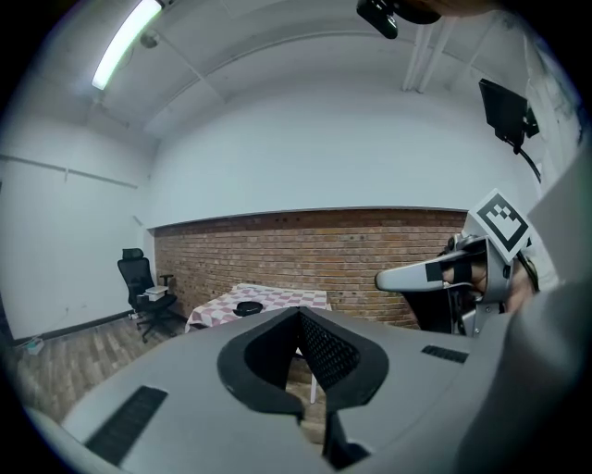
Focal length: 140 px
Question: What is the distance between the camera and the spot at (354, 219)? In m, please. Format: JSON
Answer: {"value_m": 1.101}

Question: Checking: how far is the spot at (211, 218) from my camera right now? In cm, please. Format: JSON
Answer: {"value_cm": 127.8}

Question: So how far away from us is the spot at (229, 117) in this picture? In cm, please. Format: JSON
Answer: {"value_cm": 125.8}

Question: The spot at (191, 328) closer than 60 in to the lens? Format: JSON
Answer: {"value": true}

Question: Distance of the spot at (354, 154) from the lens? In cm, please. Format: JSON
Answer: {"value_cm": 96.5}

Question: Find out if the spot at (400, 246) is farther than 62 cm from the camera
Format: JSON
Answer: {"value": true}

